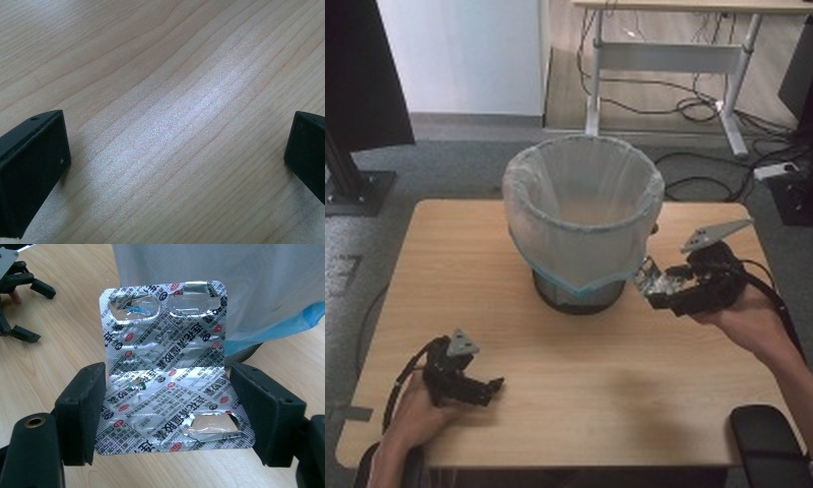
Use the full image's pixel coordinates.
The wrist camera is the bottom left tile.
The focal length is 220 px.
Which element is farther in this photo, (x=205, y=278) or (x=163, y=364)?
(x=205, y=278)

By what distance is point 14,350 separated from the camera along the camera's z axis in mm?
350

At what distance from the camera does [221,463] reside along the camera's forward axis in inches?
10.96

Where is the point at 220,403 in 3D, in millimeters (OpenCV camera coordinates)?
(23, 15, 93)

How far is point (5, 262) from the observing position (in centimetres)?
28.2

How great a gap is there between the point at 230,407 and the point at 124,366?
0.051m

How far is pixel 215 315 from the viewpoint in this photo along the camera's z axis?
101 mm

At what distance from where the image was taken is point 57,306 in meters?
0.391

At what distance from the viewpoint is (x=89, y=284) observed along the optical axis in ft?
1.360

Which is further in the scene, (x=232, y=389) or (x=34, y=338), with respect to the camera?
(x=34, y=338)

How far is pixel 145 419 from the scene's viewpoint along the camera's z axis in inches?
3.45

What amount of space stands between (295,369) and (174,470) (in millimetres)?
228

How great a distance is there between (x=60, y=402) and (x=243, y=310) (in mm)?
147

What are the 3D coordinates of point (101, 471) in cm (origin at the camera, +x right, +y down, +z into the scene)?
(-7.7, 13.2, 27.1)

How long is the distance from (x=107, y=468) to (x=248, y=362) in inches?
9.81

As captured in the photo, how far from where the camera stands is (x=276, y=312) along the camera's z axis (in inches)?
6.96
